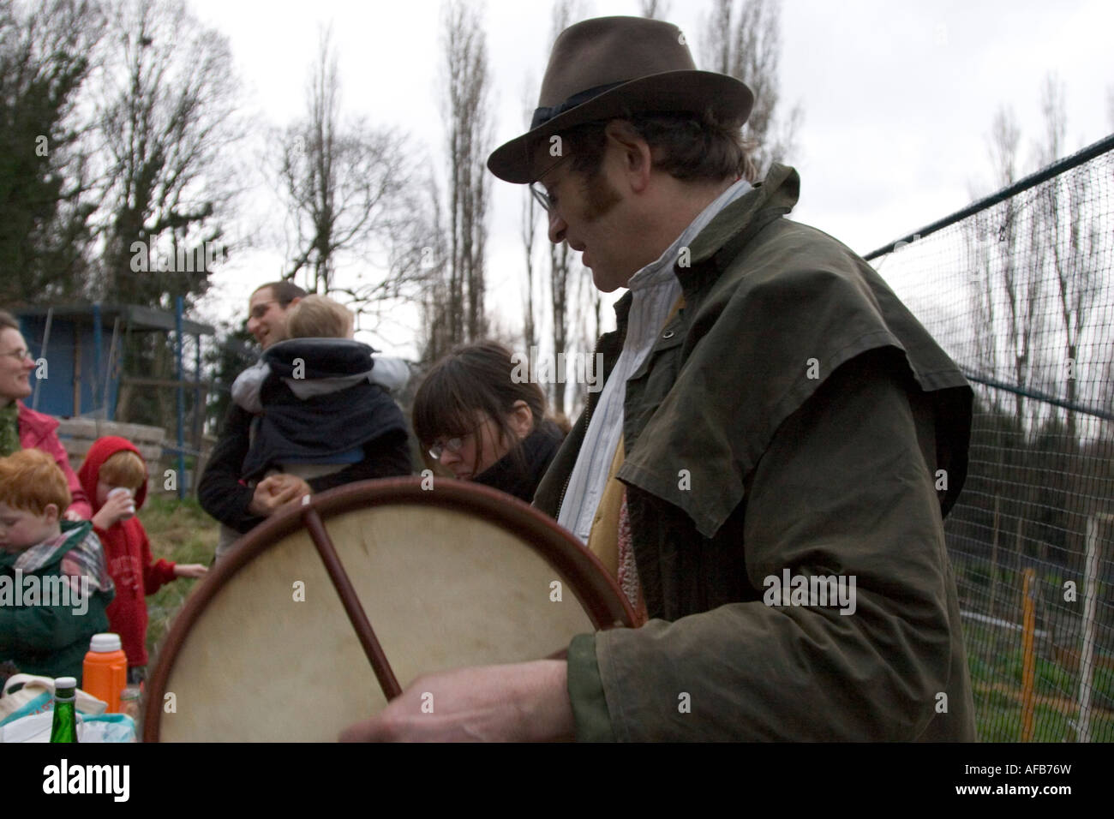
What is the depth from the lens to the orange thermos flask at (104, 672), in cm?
234.2
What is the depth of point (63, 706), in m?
1.971
